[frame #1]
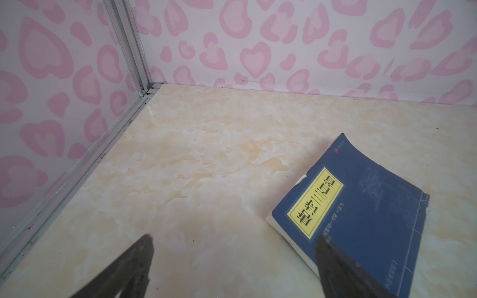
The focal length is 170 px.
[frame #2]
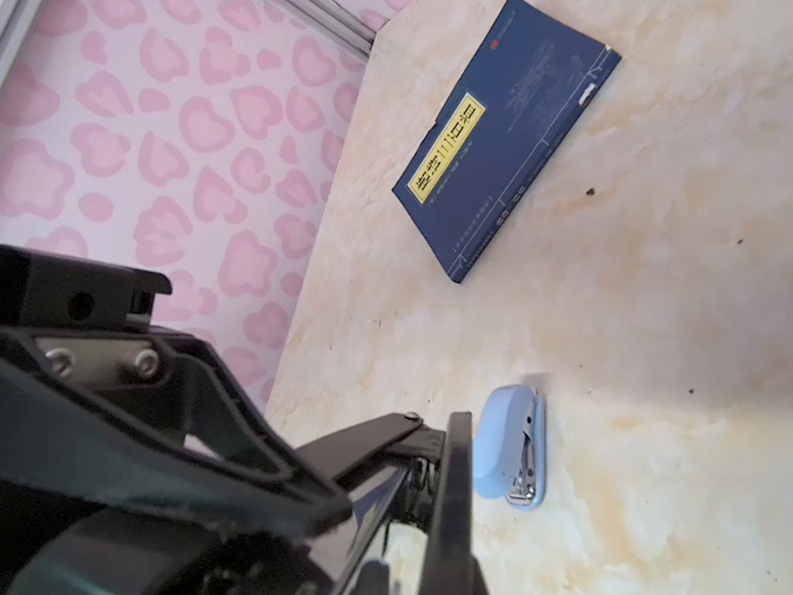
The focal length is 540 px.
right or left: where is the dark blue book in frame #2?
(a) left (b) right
b
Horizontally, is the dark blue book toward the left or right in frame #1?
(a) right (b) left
a
